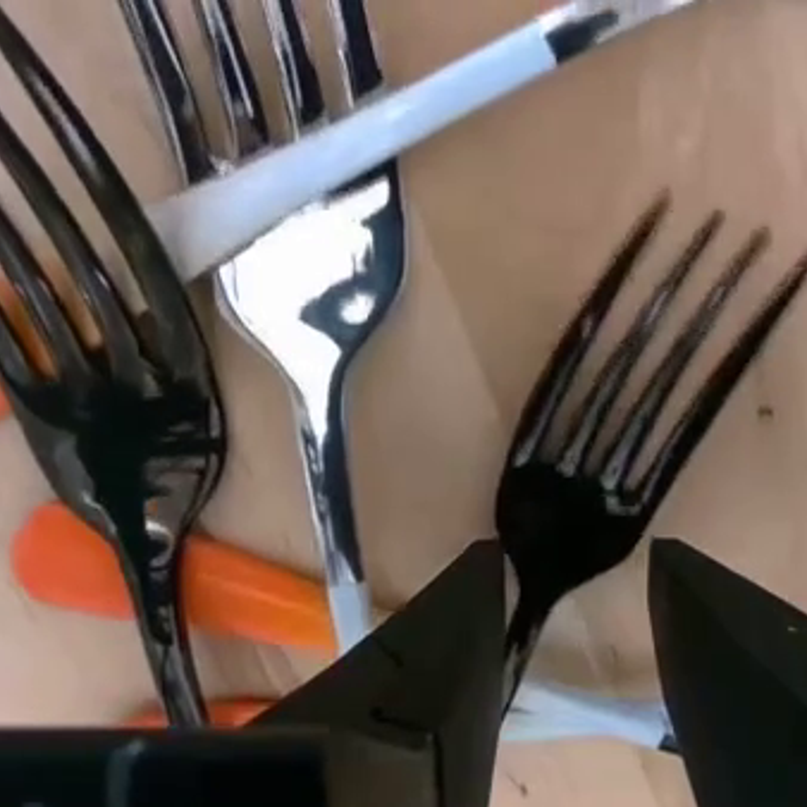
(1) Align with the silver fork seen at (311,263): left or right?
Solution: I'd say left.
(2) Guess how far the dark fork seen at (576,512) is from the lens. (in millimetres) A rough figure will do.
Solution: Close to 107mm.
(3) how much to nudge the hand left or right for the dark fork seen at (576,512)
(in millimetres) A rough figure will do.
Solution: I'd say 2mm left.
(4) Camera distance of the silver fork seen at (311,263) in millimetres? A rough figure will do.
Solution: About 93mm from the camera.
(5) Camera frame question: should the TCP go up or down to point at the silver fork seen at (311,263)?
Solution: It's up.
